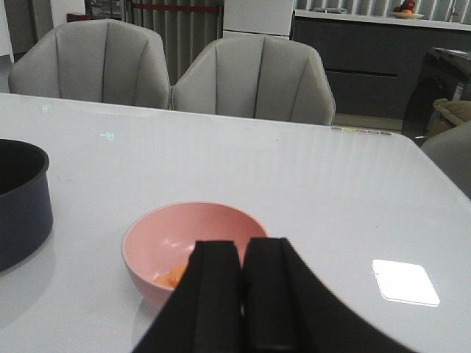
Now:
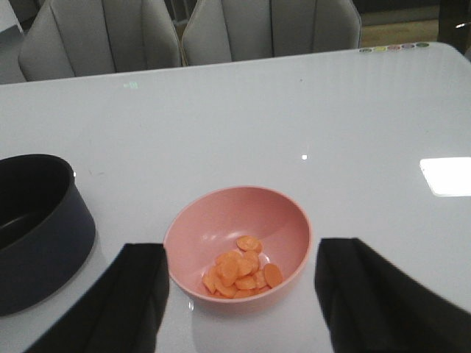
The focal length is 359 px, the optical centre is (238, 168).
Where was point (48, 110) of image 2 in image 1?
[28, 119]
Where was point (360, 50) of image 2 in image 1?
[332, 127]
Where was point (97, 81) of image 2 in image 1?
[84, 106]
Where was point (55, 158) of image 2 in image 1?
[33, 147]
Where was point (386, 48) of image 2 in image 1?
[355, 130]
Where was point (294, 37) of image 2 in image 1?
[275, 109]
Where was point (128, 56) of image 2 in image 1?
[118, 94]
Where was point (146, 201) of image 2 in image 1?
[110, 209]
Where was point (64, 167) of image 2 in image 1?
[40, 155]
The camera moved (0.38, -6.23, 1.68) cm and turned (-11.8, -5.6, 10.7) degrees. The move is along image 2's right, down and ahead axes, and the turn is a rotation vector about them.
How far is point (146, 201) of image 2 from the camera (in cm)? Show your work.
Same point in image 1: (110, 209)
Lens distortion: small
Corrected for the turn = (110, 209) rotated by (11.8, 5.6, -10.7) degrees = (152, 154)
Parallax in y = 154 − 201 = -47 px
Pixels from centre = 154 − 168 = -14 px
Depth = (focal length × move down − pixels from centre × move ahead) / parallax = (359 × (-6.23) − (-14) × 1.68) / (-47) = (-2236.57 − (-23.52)) / (-47) = -2213.05 / (-47) = 47.1 cm
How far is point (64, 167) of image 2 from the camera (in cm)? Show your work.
Same point in image 1: (40, 155)
Lens distortion: small
Corrected for the turn = (40, 155) rotated by (11.8, 5.6, -10.7) degrees = (75, 115)
Parallax in y = 115 − 167 = -52 px
Pixels from centre = 115 − 168 = -53 px
Depth = (focal length × move down − pixels from centre × move ahead) / parallax = (359 × (-6.23) − (-53) × 1.68) / (-52) = (-2236.57 − (-89.04)) / (-52) = -2147.53 / (-52) = 41.3 cm
